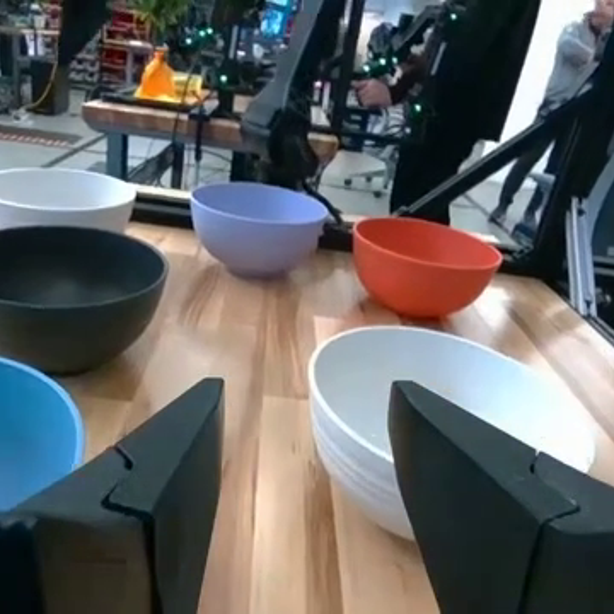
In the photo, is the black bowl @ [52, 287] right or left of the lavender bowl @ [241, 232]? left
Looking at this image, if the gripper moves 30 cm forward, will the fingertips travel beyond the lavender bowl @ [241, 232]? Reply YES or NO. NO
